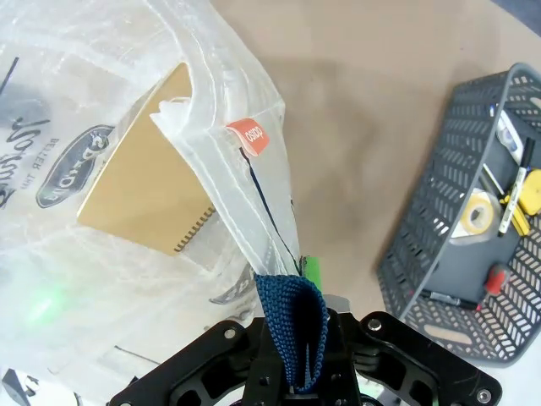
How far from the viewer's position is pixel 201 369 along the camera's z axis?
0.270ft

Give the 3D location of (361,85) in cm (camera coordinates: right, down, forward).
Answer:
(9.9, -14.1, 32.4)

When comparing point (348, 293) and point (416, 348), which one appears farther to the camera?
point (348, 293)

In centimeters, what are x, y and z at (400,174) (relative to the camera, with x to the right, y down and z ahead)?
(15.0, -4.0, 34.6)

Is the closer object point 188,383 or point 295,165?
point 188,383

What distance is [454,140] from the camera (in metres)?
0.275

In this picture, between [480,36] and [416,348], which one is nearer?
[416,348]

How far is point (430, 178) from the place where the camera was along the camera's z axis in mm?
310

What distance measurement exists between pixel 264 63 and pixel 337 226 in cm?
21.0

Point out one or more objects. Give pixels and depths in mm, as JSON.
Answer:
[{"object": "pen", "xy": [511, 199], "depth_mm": 307}]

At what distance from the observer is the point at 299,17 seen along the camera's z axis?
0.308 metres

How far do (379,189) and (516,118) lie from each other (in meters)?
0.216

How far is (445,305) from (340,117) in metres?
0.282

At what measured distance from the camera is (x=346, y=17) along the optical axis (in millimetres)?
305

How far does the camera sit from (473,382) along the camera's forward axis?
0.207ft

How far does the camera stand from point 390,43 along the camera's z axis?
0.309 m

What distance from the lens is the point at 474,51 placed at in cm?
29.9

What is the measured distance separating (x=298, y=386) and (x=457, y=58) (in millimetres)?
397
